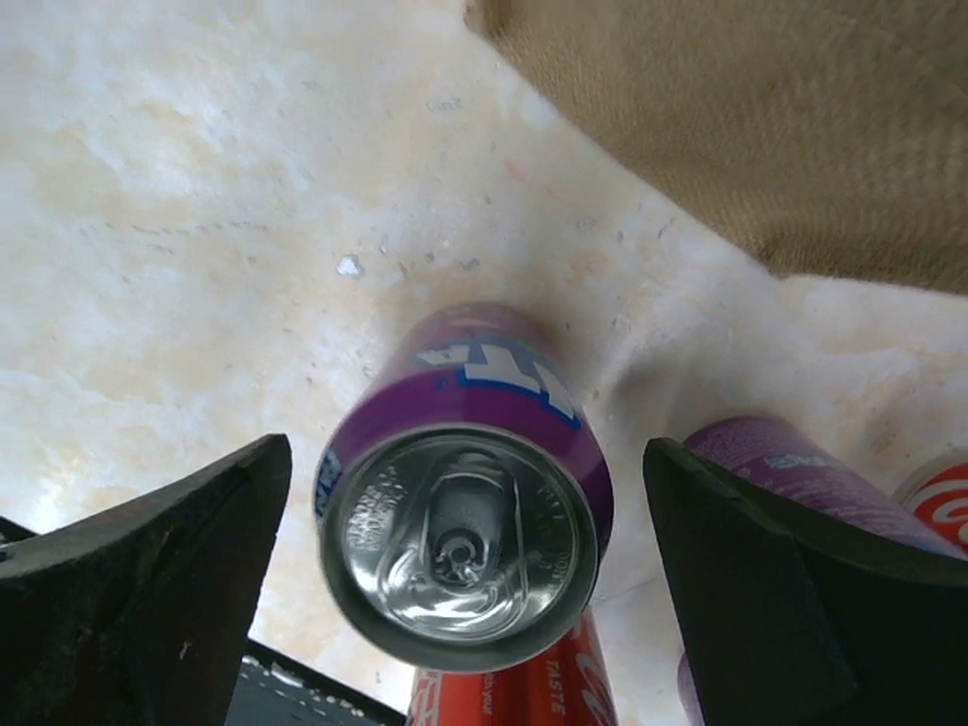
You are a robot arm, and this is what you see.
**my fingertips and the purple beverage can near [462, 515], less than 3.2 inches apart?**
Yes.

